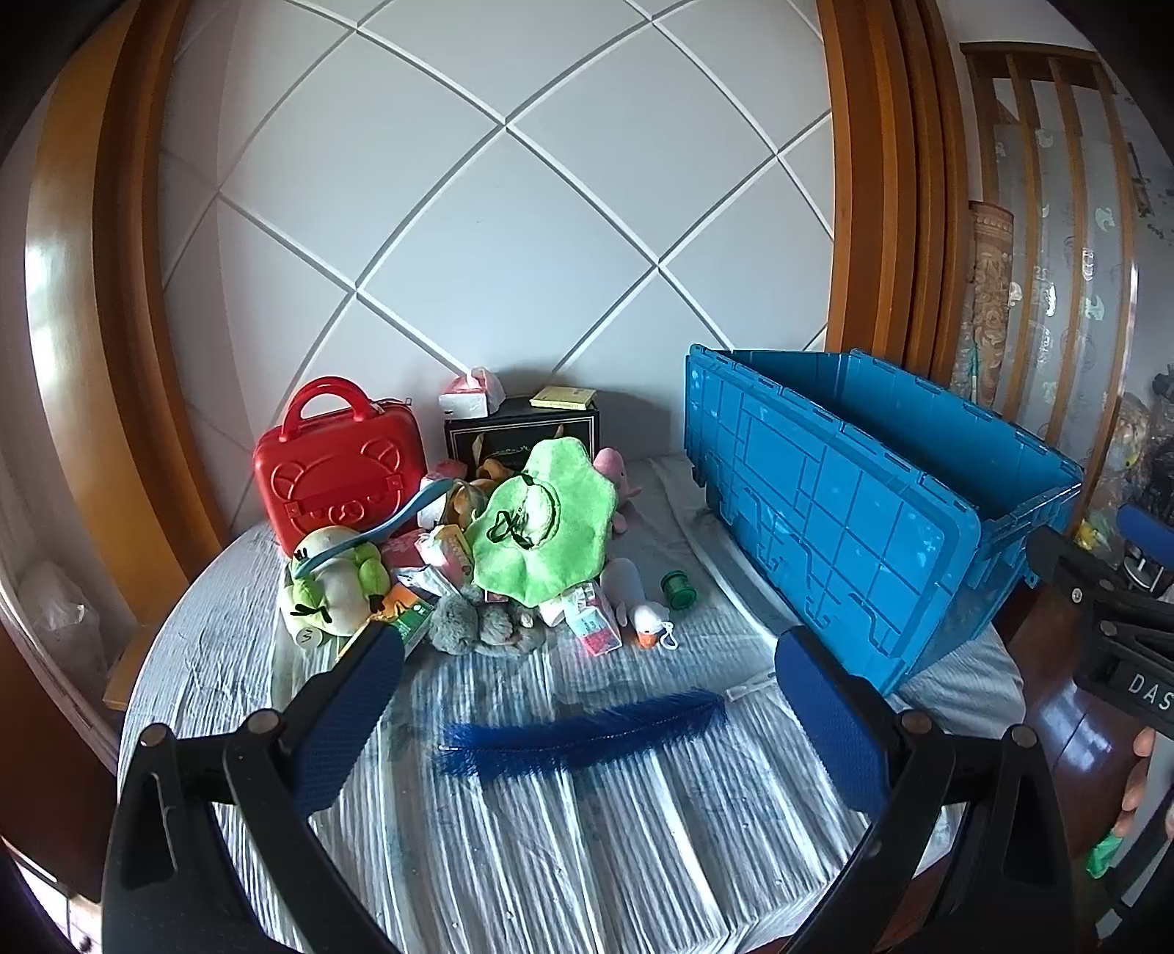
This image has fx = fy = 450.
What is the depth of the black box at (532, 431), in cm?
80.4
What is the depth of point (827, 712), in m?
0.080
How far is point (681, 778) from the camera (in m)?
0.395
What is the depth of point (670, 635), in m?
0.545
